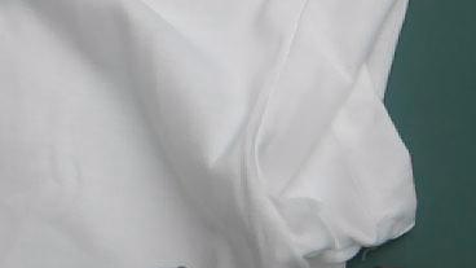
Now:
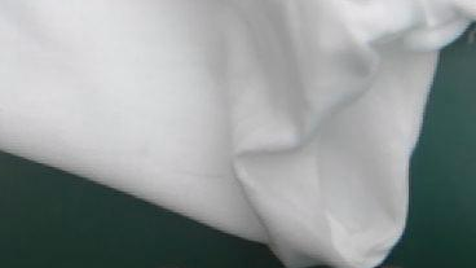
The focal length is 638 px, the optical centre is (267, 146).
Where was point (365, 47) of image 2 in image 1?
[301, 258]
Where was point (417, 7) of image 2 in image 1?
[329, 237]
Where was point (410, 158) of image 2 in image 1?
out of view
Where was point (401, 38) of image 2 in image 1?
[321, 254]
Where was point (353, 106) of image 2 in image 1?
out of view
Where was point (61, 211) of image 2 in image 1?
out of view
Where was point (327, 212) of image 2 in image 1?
out of view
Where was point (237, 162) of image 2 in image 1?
out of view
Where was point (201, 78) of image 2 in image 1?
out of view
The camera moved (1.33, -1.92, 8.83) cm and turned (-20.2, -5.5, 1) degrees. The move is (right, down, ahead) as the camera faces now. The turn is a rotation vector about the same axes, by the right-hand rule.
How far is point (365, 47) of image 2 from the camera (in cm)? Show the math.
In image 1: (301, 258)
Lens distortion: small
Without the rotation = (301, 258) rotated by (20.2, 5.5, -1) degrees = (364, 29)
Shift in y = 29 − 47 = -18 px
Pixels from centre = 29 − 146 = -117 px
Depth = (focal length × move down − pixels from centre × move ahead) ÷ shift = (638 × (-1.92) − (-117) × 8.83) ÷ (-18) = (-1224.96 − (-1033.11)) ÷ (-18) = -191.85 ÷ (-18) = 10.7 cm
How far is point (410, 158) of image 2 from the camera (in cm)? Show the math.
In image 1: out of view, so can't triangulate
Depth by eye ≈ 15.0 cm
